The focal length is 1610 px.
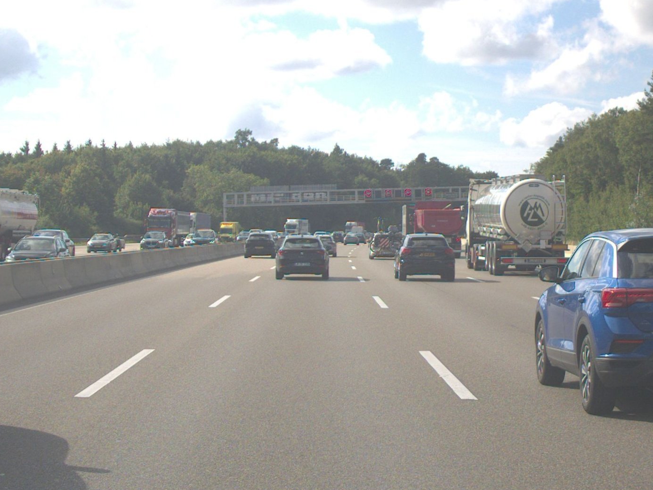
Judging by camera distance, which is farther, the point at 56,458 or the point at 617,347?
the point at 617,347

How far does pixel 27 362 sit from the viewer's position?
18.7m

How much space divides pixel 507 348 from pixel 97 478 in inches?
465

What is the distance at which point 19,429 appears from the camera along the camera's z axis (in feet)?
40.7

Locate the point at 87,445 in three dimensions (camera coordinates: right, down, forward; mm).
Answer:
(-1690, 1408, 11416)

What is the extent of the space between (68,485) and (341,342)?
12494 millimetres

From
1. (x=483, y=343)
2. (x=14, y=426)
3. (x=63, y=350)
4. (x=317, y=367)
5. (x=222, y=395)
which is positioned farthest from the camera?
(x=483, y=343)

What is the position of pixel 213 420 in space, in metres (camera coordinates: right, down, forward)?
(-0.93, 1.42, 13.15)

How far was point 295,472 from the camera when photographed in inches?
405

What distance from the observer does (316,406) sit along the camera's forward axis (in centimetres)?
1419

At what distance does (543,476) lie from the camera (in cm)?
1018

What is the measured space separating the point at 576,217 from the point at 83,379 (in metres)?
41.0

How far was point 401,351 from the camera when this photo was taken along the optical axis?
20.8 metres

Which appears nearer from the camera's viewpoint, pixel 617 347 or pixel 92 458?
pixel 92 458

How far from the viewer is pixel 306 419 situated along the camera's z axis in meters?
13.3

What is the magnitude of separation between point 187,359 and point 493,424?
6.89 meters

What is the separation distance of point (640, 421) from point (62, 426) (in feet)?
14.5

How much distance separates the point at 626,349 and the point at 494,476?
102 inches

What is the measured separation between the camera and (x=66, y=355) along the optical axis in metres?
19.8

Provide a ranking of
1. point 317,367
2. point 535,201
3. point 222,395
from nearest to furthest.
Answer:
point 222,395, point 317,367, point 535,201

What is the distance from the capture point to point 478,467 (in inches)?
412

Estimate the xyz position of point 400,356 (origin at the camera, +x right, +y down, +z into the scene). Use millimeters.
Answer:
(899, 1351, 19656)

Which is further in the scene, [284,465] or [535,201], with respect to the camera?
[535,201]
